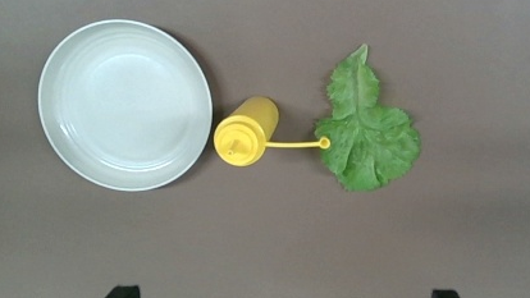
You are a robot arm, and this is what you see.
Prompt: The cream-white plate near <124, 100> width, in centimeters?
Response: around 19.7 cm

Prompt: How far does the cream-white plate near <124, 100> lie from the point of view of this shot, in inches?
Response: around 22.8 in

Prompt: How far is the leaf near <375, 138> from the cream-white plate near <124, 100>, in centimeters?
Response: around 29.7 cm

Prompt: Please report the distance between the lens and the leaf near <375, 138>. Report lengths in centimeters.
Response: around 58.1 cm

